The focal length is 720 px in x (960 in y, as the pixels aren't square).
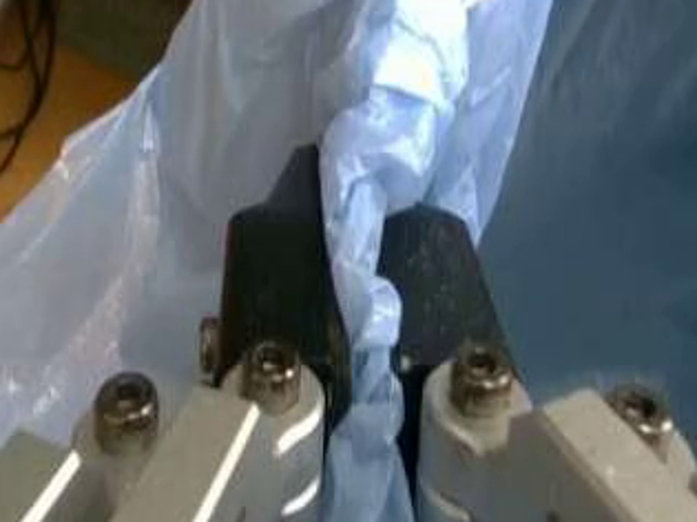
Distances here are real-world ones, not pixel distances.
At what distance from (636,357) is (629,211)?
42 millimetres

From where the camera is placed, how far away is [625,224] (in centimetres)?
21.8

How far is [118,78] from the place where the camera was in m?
1.02

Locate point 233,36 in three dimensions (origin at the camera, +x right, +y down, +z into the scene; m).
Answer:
(-0.020, -0.029, 0.119)

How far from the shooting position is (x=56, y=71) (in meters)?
0.95

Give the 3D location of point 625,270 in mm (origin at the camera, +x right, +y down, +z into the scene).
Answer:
(83, 2, 226)

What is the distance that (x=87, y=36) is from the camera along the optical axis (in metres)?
0.98

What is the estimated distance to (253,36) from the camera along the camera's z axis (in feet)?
0.38

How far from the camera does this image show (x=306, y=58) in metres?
0.11

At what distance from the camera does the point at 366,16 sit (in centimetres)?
10.3

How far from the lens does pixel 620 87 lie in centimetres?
19.1

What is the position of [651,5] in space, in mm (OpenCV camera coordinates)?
(73, -47, 177)

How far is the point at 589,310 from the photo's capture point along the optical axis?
0.767 ft
